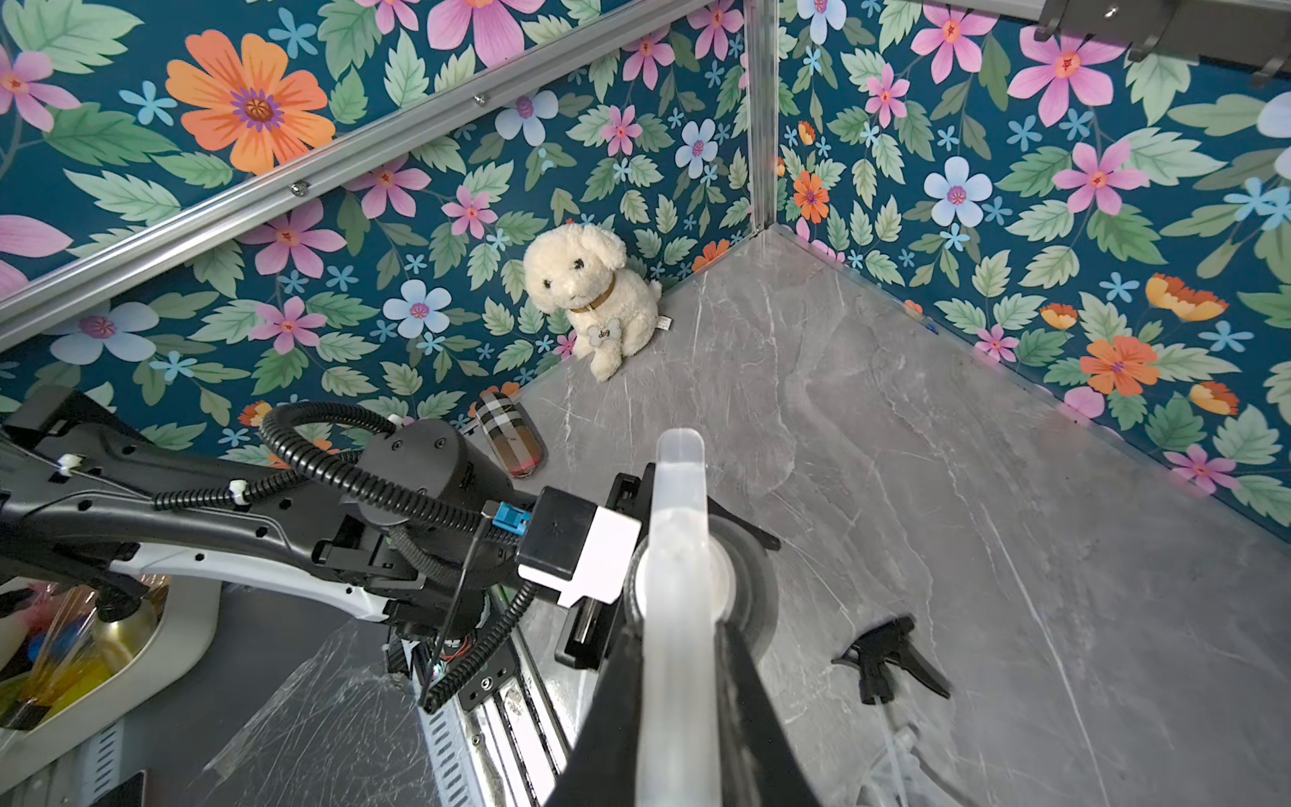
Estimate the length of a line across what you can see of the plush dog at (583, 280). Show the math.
Physical span ≈ 22.6 cm
Edges: (543, 233), (641, 348)
Span in pixels = √((641 − 543)² + (348 − 233)²) = 151 px
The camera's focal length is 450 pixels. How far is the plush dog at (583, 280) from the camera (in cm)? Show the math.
Distance from the camera = focal length × physical span ÷ span in pixels = 450 × 22.6 ÷ 151 = 67.4 cm
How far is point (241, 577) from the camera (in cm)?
36.9
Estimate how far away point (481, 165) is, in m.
0.589
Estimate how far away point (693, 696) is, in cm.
7.2
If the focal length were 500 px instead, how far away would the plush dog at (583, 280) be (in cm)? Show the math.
Distance from the camera = focal length × physical span ÷ span in pixels = 500 × 22.6 ÷ 151 = 74.8 cm
